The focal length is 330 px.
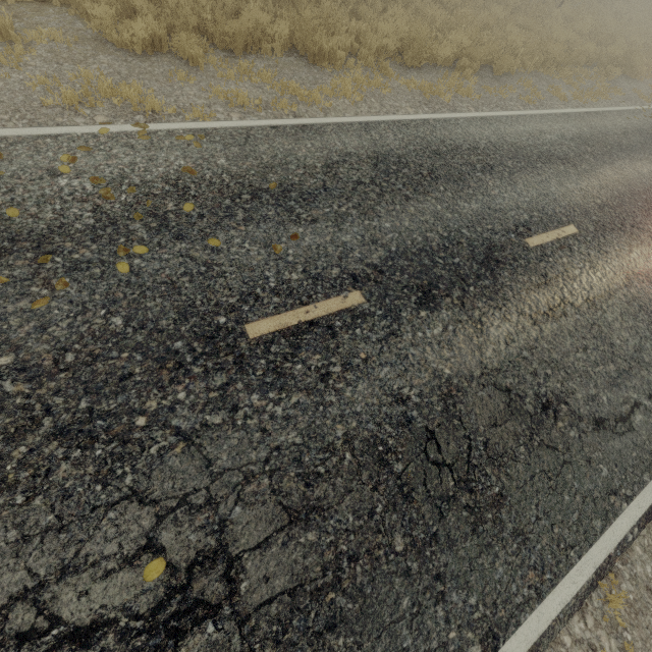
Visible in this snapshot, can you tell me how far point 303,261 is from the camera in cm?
413

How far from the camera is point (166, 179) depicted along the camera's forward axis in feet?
13.9

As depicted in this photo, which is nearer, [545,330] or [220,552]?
[220,552]

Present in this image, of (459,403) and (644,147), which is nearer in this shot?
(459,403)

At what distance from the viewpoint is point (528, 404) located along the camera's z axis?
13.3 feet

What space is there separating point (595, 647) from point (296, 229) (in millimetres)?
5481

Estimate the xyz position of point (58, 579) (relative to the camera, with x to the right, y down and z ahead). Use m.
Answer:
(-1.86, 1.77, 2.27)

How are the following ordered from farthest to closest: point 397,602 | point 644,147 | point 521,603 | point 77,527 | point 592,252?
point 644,147
point 592,252
point 521,603
point 397,602
point 77,527

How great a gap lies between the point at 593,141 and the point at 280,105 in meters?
8.32

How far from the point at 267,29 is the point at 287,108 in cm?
207

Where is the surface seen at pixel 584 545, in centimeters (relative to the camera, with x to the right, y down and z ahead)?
(275, 234, 347)

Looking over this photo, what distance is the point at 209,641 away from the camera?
7.70ft

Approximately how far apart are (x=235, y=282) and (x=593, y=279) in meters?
5.91

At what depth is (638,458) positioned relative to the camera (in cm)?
417

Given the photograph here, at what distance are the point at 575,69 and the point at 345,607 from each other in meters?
16.9

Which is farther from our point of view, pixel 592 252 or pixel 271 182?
pixel 592 252

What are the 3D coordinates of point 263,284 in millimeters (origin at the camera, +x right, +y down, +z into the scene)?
(-733, -483, 3814)

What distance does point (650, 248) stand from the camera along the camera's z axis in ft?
21.6

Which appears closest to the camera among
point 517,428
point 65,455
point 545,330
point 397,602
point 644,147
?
point 65,455

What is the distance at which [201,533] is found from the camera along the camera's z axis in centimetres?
260

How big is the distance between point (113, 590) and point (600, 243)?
8.46m

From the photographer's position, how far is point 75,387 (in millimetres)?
2826

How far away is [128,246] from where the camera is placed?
3615mm
